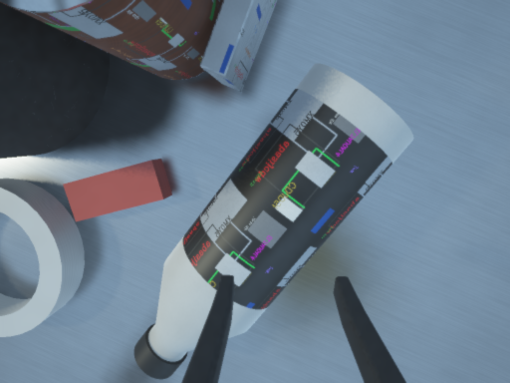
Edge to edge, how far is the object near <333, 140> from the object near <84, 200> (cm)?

2.7 centimetres

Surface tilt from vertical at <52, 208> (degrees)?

0 deg

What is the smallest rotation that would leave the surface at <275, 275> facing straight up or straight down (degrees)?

36 deg

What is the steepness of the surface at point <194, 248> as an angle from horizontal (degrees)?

44 deg

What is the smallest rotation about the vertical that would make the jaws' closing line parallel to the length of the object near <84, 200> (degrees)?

15 deg

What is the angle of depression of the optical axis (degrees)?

79 deg

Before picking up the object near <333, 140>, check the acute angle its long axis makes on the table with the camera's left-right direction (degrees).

52 deg

